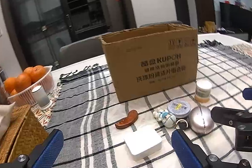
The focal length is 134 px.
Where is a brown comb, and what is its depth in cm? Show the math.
Location: (127, 122)
Edge pixels: (118, 129), (137, 112)
Size in pixels = sqrt((137 - 118)^2 + (129 - 112)^2) = 25 px
Physical size ≈ 5.3 cm
Distance from the camera = focal length * physical size / size in pixels = 134 * 5.3 / 25 = 28.4 cm
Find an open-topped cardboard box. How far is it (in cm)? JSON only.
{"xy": [151, 62], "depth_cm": 28.1}
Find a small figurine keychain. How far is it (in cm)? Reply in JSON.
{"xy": [164, 116], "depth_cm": 23.2}
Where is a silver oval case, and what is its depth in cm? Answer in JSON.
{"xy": [201, 119], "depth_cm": 19.6}
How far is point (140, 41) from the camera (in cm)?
25.2
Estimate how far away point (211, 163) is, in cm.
5.6
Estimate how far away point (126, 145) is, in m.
0.207
